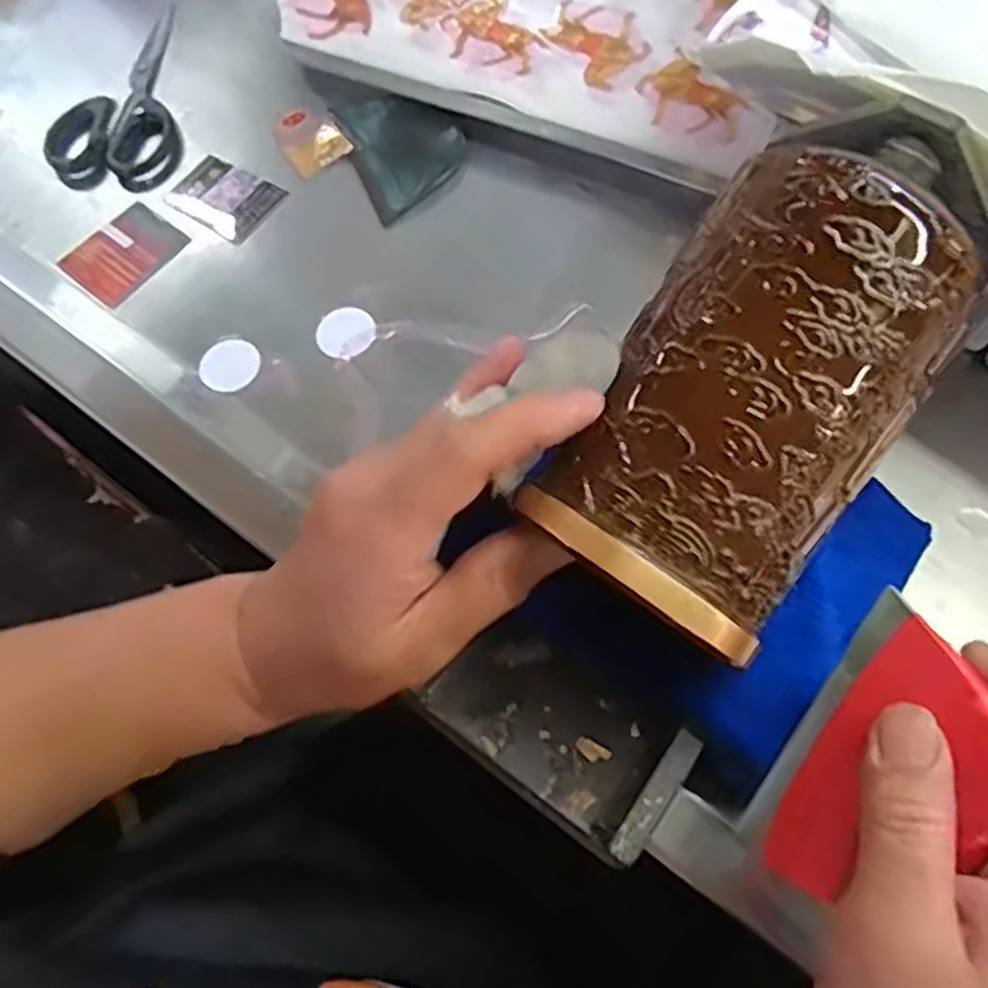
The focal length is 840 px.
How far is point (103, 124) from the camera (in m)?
0.457
